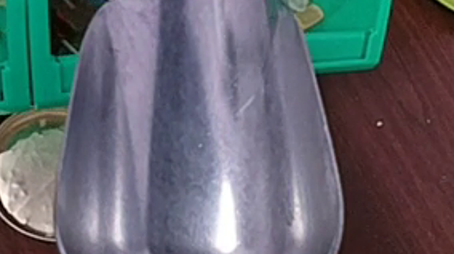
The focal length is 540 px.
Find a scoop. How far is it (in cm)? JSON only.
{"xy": [197, 222], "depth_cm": 10.8}
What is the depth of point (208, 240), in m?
0.11
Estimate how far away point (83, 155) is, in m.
0.11
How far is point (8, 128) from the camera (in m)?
0.31
